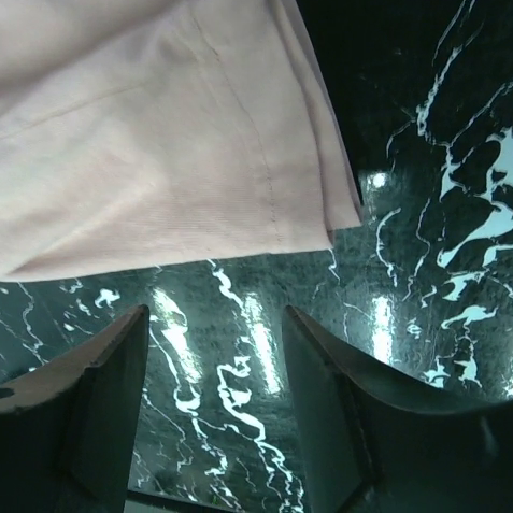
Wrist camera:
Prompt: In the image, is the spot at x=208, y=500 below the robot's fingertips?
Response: Yes

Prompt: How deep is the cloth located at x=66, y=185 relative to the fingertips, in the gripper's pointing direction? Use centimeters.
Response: Approx. 6.2cm

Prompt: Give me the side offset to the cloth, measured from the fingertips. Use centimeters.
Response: 6.5cm left

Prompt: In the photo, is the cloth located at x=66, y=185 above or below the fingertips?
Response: Above

